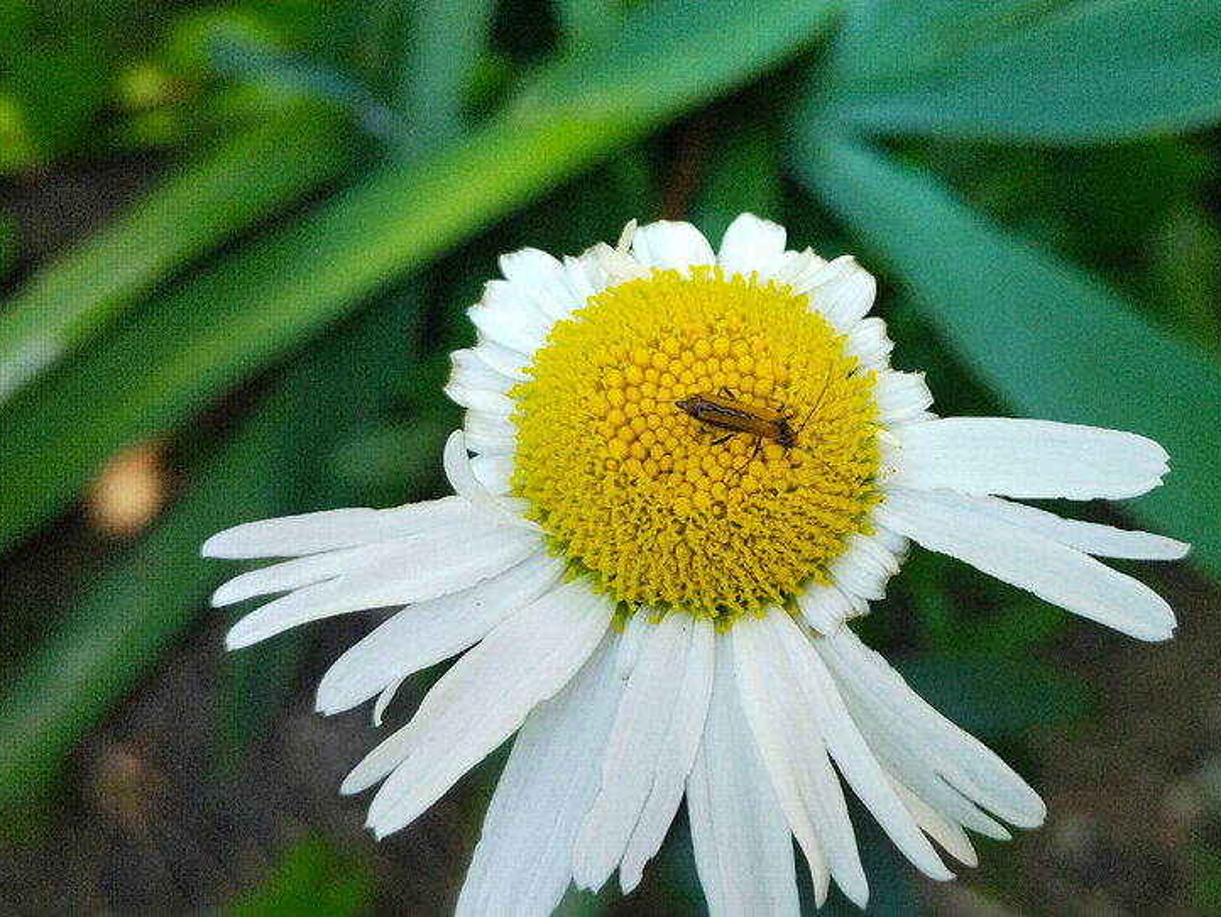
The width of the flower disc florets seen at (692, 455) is 2 cm.
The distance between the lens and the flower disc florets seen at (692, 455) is 8 cm.
